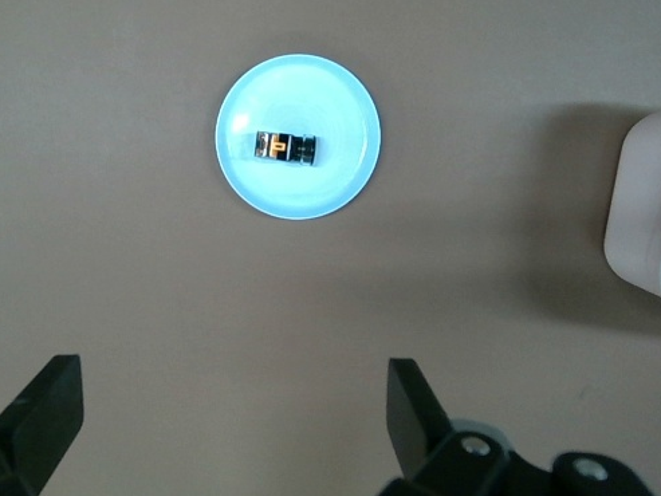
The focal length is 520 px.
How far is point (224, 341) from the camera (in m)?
0.626
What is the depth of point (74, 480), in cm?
64.5
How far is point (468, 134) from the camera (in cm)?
59.9
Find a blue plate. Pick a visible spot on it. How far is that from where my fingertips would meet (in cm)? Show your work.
Where the fingertips would meet: at (234, 387), depth ≈ 16.4 cm
Blue plate: at (291, 94), depth ≈ 59.8 cm
Forward = object depth - fingertip depth = 59.8 - 16.4 = 43.4 cm
Right of the fingertips ≈ 3.9 cm
Down from the fingertips ≈ -17.3 cm
Distance = √(forward² + right² + down²) = √(43.4² + 3.9² + (-17.3)²) = 46.9 cm
